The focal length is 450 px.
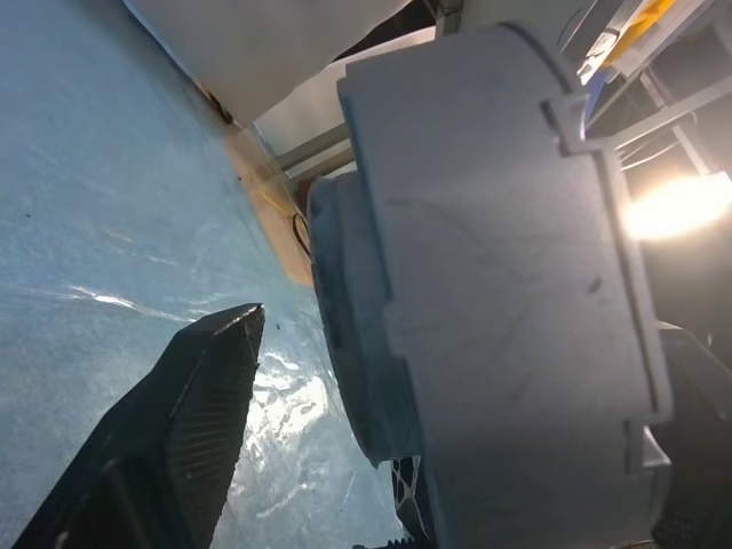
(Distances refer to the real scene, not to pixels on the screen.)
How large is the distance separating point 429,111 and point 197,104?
65.4 centimetres

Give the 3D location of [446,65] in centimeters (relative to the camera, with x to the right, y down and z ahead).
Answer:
(1.1, -3.1, 6.6)

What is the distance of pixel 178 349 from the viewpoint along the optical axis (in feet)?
0.25

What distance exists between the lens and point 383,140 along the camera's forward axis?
6.1 centimetres

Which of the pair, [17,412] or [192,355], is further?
[17,412]

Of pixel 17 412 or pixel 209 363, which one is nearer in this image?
pixel 209 363

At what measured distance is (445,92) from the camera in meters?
0.06

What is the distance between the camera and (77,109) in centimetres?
27.3

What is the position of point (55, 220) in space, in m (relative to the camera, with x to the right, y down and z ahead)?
(-0.141, -0.026, 0.198)

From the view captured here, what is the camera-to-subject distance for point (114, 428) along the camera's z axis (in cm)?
6.2

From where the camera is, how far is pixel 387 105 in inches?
2.49

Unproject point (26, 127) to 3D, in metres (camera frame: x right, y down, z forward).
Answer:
(-0.166, -0.073, 0.212)

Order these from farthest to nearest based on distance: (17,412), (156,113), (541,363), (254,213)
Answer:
1. (254,213)
2. (156,113)
3. (17,412)
4. (541,363)

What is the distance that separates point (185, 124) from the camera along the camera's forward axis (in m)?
0.51

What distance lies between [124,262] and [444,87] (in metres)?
0.22

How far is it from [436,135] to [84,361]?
0.560ft

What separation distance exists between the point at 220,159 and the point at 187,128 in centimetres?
8.7

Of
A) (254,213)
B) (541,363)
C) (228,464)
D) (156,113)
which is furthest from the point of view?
(254,213)

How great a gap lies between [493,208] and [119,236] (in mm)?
241

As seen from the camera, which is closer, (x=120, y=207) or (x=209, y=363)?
(x=209, y=363)

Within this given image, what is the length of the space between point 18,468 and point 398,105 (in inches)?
5.93

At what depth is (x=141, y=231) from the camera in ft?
0.89

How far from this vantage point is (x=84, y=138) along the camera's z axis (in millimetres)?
261
